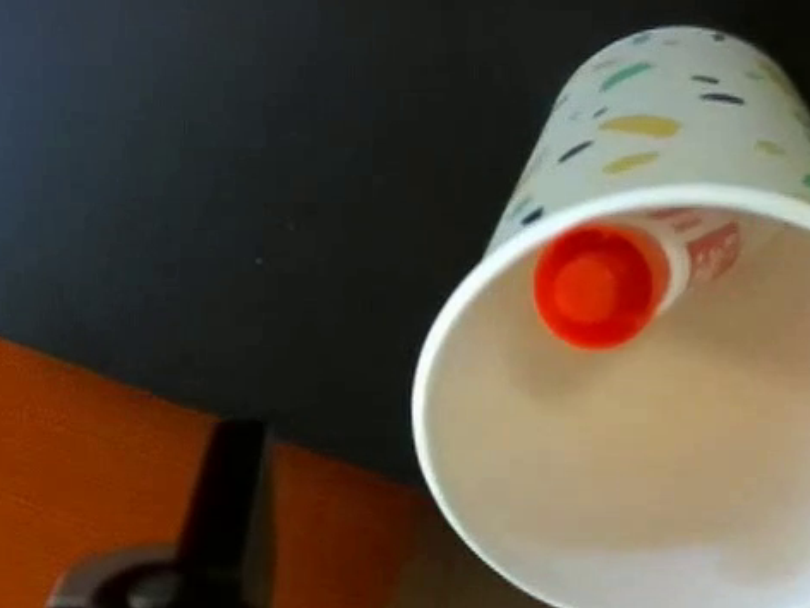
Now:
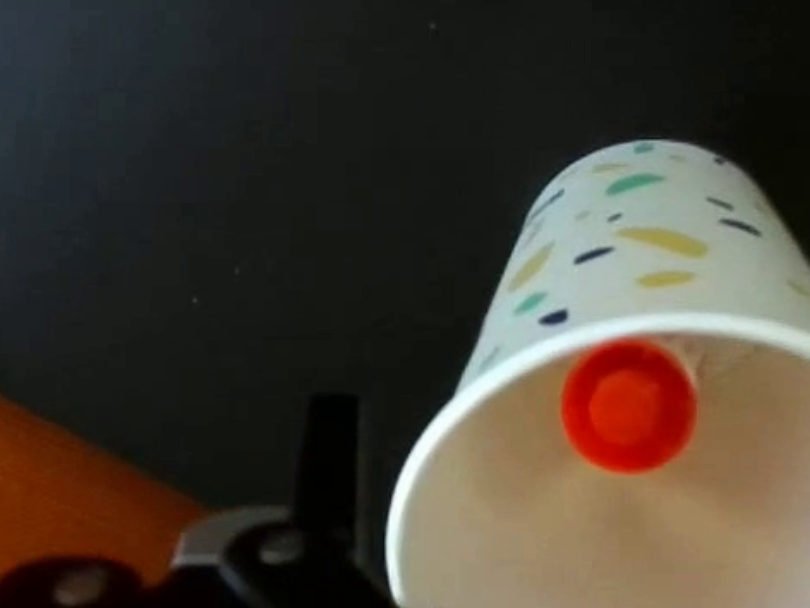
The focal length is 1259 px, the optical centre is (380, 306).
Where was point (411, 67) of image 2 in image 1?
[407, 4]
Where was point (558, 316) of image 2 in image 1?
[534, 216]
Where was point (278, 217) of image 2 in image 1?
[316, 168]
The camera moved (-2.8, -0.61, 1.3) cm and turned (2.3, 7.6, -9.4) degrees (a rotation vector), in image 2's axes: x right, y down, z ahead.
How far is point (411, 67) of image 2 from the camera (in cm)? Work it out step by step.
In image 1: (407, 4)
Lens distortion: small
With the camera's turn undone = (407, 4) rotated by (-2.3, -7.6, 9.4) degrees = (285, 51)
Shift in x = 285 - 411 = -126 px
Pixels from centre = 285 - 380 = -95 px
Depth = (focal length · move right - pixels from centre · move ahead) / shift = (1259 · (-2.8) - (-95) · 1.3) / (-126) = (-3525.2 - (-123.5)) / (-126) = -3401.7 / (-126) = 27.0 cm
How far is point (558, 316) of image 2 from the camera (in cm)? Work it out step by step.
In image 1: (534, 216)
Lens distortion: small
With the camera's turn undone = (534, 216) rotated by (-2.3, -7.6, 9.4) degrees = (375, 280)
Shift in x = 375 - 558 = -183 px
Pixels from centre = 375 - 380 = -5 px
Depth = (focal length · move right - pixels from centre · move ahead) / shift = (1259 · (-2.8) - (-5) · 1.3) / (-183) = (-3525.2 - (-6.5)) / (-183) = -3518.7 / (-183) = 19.2 cm
